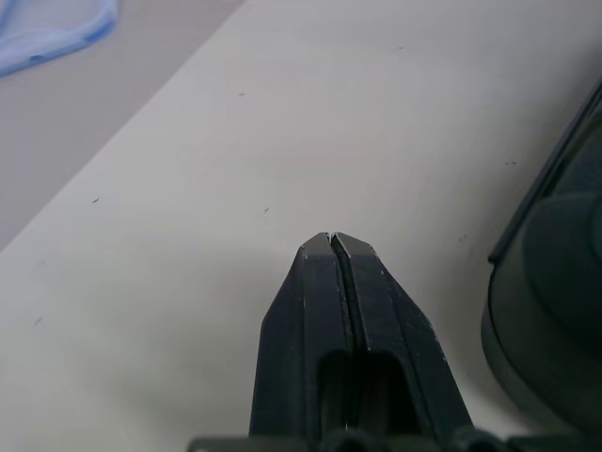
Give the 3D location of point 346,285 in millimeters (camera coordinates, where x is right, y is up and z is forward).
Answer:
(9, -11, 72)

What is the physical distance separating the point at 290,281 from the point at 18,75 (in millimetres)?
309

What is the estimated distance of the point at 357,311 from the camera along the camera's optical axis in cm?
6.6

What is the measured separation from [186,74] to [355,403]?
0.214m

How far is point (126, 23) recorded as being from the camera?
27.7 centimetres

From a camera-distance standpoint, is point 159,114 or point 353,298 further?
point 159,114

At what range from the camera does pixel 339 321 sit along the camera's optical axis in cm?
6.3

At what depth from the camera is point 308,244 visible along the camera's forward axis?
0.273ft

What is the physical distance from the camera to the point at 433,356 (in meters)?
0.061

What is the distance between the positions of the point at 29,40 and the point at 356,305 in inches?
13.34

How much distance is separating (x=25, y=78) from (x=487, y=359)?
1.088 ft

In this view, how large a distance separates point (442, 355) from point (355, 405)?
1.8 cm

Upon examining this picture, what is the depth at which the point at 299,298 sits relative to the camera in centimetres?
6.7

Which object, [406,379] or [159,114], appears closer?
[406,379]

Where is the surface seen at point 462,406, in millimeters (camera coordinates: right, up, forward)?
(25, -27, 56)

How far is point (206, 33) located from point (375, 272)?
232 millimetres

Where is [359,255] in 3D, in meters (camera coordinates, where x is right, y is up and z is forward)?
(0.012, -0.006, 0.077)

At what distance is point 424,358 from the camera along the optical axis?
60mm

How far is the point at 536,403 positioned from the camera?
10.0 cm

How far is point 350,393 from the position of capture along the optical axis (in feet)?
0.210
